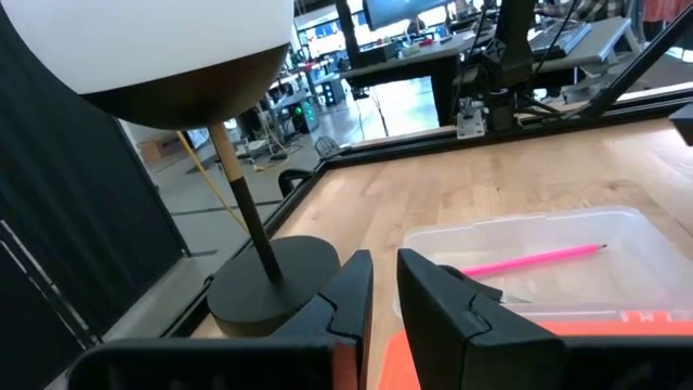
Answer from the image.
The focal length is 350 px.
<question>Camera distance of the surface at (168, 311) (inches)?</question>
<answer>72.2 in.</answer>
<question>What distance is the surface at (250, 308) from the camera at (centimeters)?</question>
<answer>35.3 cm.</answer>
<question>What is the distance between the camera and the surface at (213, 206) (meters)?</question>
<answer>3.104 m.</answer>
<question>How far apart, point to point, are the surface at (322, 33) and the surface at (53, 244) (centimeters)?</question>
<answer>362.9 cm.</answer>
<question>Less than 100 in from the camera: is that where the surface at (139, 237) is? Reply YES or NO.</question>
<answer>YES.</answer>
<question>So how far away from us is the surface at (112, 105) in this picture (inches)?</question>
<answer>9.6 in.</answer>
